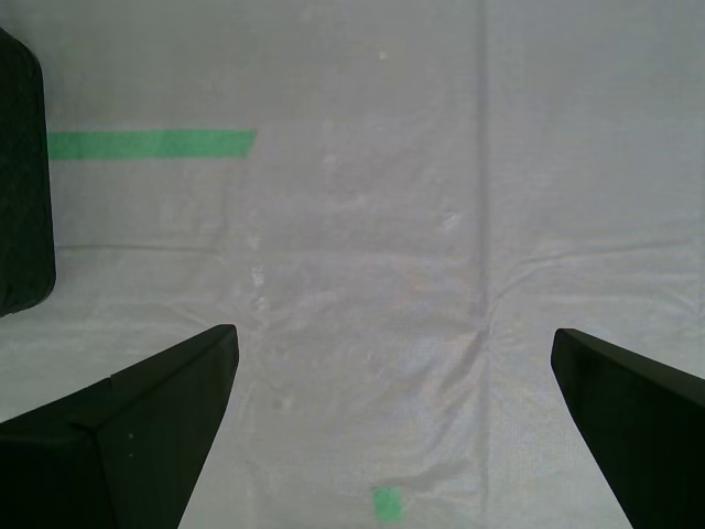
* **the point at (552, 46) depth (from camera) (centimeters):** 30.5
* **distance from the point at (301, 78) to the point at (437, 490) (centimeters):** 31.5
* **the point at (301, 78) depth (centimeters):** 29.3
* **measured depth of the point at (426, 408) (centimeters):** 31.3
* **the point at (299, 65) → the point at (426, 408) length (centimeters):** 26.0
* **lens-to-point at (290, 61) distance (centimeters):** 29.1
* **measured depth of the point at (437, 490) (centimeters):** 31.6
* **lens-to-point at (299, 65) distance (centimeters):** 29.2
